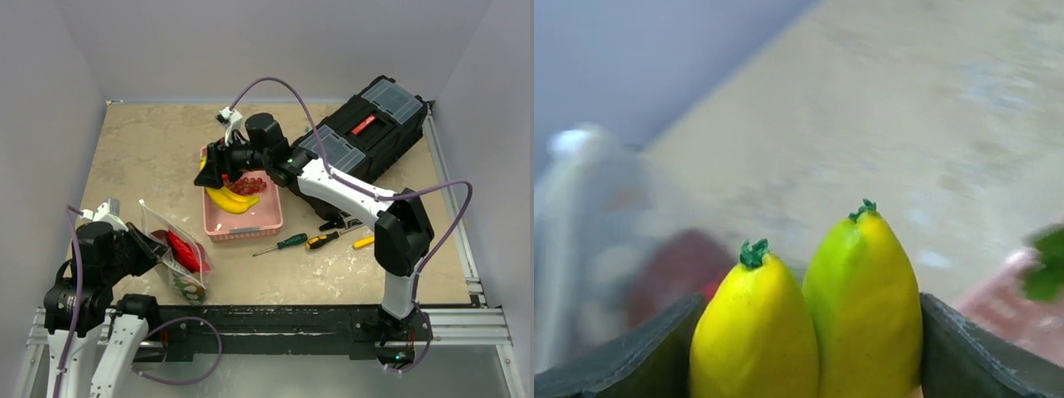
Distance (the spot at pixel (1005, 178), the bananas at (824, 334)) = 12 in
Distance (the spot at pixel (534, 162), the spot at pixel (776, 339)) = 25 in
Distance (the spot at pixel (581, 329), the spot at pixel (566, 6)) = 14 in
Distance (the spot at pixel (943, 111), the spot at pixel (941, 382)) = 13 in
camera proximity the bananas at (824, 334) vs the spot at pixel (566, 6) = the bananas at (824, 334)
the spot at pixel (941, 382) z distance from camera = 4 in
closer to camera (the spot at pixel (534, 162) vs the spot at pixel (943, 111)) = the spot at pixel (943, 111)
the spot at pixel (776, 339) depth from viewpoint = 4 in
